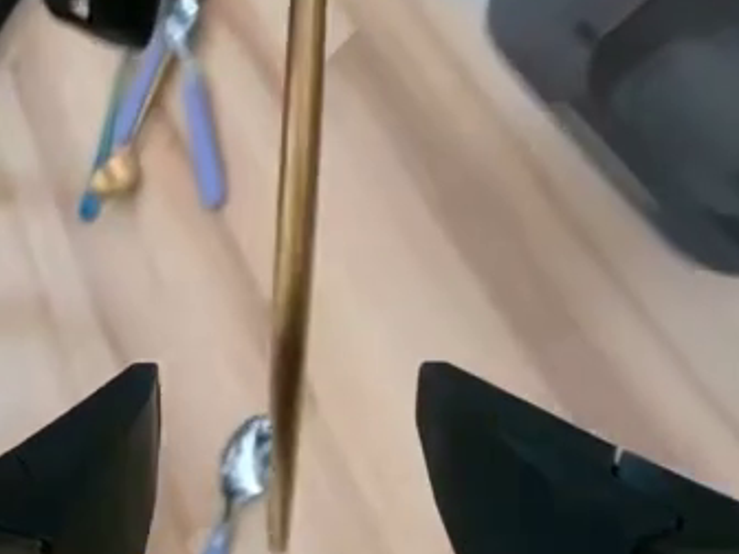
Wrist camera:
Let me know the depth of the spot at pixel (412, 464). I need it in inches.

Maybe 14.5 in.

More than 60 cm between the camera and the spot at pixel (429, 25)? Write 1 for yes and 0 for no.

0

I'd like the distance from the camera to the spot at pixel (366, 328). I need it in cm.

It's 39.0 cm away.

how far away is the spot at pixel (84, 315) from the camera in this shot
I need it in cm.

That's 51.4 cm.

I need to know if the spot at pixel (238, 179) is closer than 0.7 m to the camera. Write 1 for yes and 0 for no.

1

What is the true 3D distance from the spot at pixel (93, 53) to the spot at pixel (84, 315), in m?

The distance is about 0.210 m.

